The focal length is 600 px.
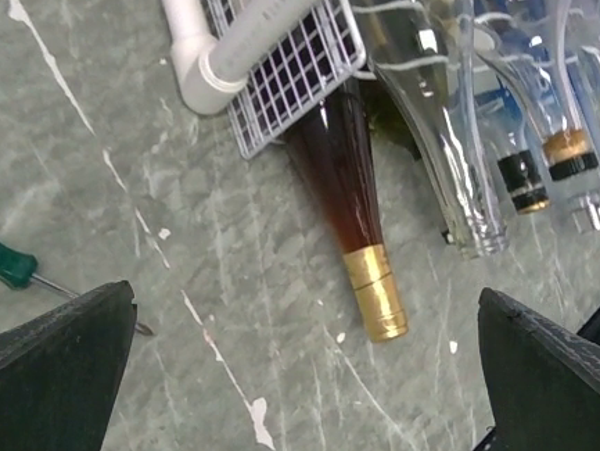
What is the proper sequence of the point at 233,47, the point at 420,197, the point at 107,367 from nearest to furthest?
1. the point at 107,367
2. the point at 233,47
3. the point at 420,197

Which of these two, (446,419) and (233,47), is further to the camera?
(446,419)

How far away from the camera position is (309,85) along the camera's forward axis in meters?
0.341

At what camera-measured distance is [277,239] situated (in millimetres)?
421

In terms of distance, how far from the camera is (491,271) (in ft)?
1.699

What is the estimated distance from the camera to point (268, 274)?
1.345ft

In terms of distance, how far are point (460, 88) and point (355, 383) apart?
0.214 metres

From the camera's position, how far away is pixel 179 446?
35.1cm

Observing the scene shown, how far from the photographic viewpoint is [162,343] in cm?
36.3

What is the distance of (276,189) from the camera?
432 millimetres

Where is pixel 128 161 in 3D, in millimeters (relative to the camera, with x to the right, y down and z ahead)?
(-108, -40, 384)

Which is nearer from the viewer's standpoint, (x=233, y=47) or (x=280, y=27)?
(x=280, y=27)

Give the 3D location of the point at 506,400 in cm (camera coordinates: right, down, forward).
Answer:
(4.3, 3.6, 12.1)

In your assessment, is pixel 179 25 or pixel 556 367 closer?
pixel 556 367

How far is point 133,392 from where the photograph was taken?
34.7cm

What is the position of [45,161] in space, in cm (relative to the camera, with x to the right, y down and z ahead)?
(-15.0, -3.7, 35.9)

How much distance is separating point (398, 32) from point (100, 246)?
212 mm

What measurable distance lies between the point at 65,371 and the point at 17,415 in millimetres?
17

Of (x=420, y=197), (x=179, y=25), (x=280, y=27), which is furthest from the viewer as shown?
(x=420, y=197)

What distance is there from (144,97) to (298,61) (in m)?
0.118

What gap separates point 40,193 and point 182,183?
0.282 feet

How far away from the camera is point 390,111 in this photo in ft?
1.462

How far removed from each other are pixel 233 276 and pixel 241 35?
0.153 metres
